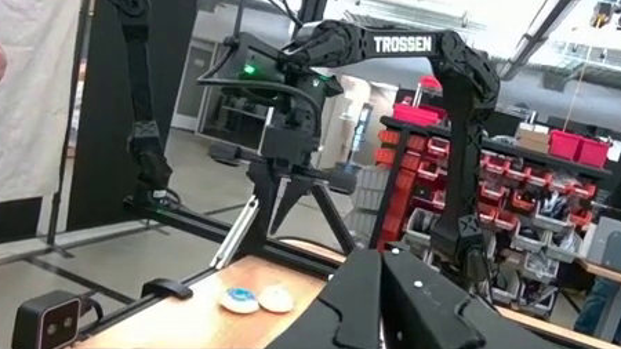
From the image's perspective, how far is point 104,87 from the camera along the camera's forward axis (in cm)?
262.0

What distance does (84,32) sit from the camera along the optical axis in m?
2.401

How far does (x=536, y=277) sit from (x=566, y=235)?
24.9 cm

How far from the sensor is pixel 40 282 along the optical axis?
2.197m

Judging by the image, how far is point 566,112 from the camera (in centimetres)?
430.6

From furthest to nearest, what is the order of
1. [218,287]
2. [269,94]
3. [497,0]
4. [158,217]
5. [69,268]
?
[497,0] > [69,268] > [158,217] > [218,287] > [269,94]

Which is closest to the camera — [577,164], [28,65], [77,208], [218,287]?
[218,287]

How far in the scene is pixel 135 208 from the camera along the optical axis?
90.1 cm

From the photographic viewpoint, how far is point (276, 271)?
0.764 metres

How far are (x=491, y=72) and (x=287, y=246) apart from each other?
1.529ft

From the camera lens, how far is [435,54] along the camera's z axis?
24.54 inches

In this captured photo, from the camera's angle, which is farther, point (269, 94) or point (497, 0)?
point (497, 0)

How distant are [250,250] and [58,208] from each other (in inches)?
85.81

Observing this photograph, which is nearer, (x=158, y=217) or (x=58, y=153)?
(x=158, y=217)

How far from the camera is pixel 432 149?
235.8 centimetres

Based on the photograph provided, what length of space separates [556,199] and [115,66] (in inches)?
97.29

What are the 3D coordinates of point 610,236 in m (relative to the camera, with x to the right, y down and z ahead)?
(1.371, 0.283, 1.949)

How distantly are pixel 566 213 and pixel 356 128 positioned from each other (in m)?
2.748

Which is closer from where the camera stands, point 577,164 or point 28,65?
point 577,164

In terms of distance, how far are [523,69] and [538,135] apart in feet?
8.882

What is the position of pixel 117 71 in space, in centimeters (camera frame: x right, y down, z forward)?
(-111.7, -60.2, 267.2)

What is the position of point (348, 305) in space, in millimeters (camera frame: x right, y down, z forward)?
(6, 21, 70)

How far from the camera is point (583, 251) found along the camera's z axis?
2.000 metres
